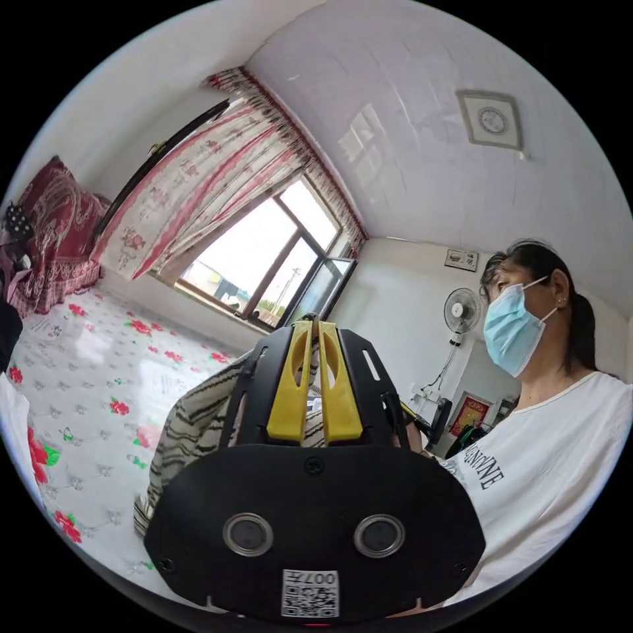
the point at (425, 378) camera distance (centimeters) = 183
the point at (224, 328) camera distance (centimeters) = 204
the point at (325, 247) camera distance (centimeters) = 281
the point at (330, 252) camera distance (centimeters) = 288
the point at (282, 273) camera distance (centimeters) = 254
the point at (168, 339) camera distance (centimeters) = 124
